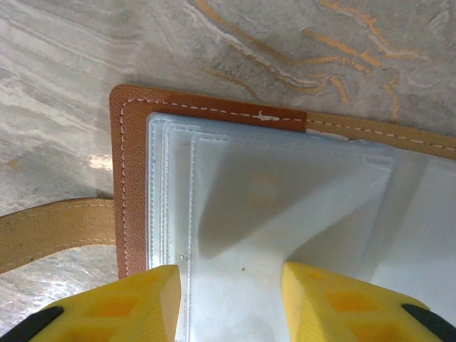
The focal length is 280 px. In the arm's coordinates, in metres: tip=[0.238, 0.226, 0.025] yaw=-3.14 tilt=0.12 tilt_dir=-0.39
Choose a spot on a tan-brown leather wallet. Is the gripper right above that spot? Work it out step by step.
Tan-brown leather wallet: at (132, 102)
Going straight down, the gripper lands at: (233, 268)
Gap right in the picture ≈ -0.031 m
Gap up in the picture ≈ 0.056 m
Picture right, in the arm's axes = (cos(yaw), sin(yaw)) = (cos(-3.14), sin(-3.14)) = (-1.000, -0.002)
Picture up, in the arm's axes = (-sin(yaw), cos(yaw)) = (0.002, -1.000)
Move = gap right × picture right + gap up × picture up = -0.031 × (-1.000, -0.002) + 0.056 × (0.002, -1.000) = (0.031, -0.056) m
New position = tip + move = (0.238, 0.226) + (0.031, -0.056) = (0.269, 0.170) m
Length of the move = √(0.031² + (-0.056)²) = 0.064 m
Lined up (within 0.02 m)? 0.064 ≥ 0.02, so no
